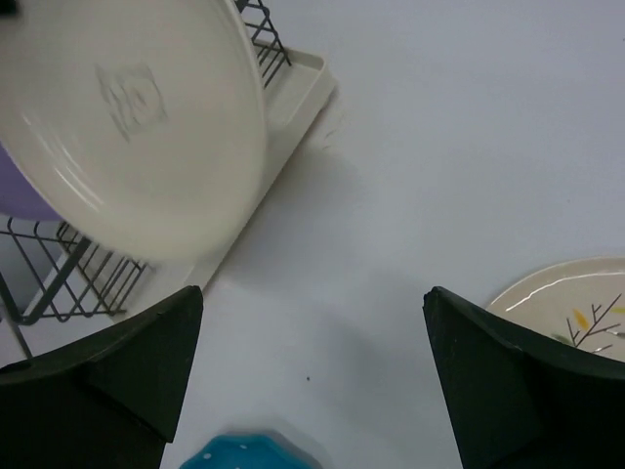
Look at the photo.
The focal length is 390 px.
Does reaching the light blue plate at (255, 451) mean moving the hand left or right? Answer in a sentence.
Relative to the end effector, the light blue plate at (255, 451) falls on the left.
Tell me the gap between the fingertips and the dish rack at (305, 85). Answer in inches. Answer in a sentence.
The dish rack at (305, 85) lies roughly 14.3 in from the fingertips.
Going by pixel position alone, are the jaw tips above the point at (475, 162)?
No.
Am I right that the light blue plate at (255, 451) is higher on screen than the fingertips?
No.
